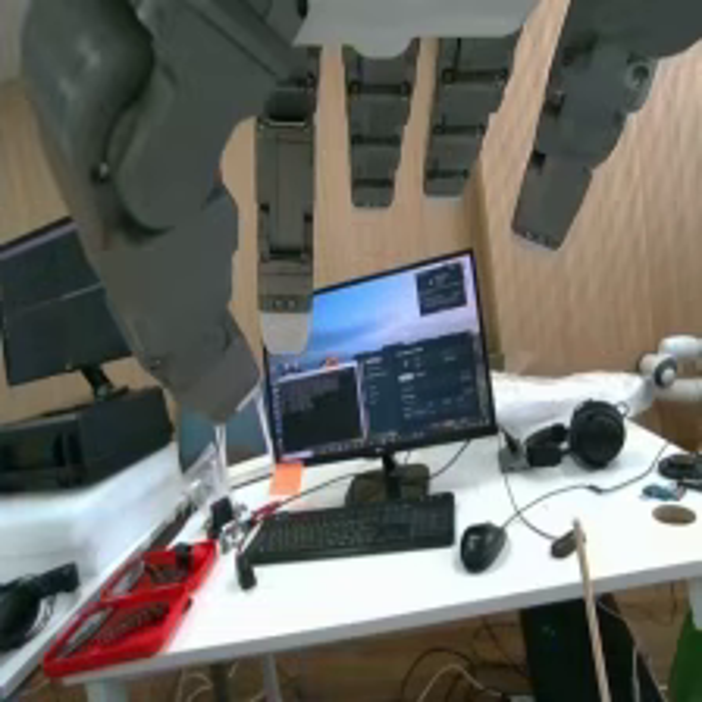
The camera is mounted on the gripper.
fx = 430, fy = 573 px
[request] Need depth of the white desk at pixel 374,590 from the camera.
A) 2.3 feet B) 1.5 feet
[reply] A
[request] So which is further, pixel 625,289 or pixel 4,396?
A) pixel 625,289 B) pixel 4,396
[reply] B
[request] Quick check: how far is the white desk at pixel 374,590 from pixel 650,180?
A) 8.3 feet B) 15.5 feet
[reply] A
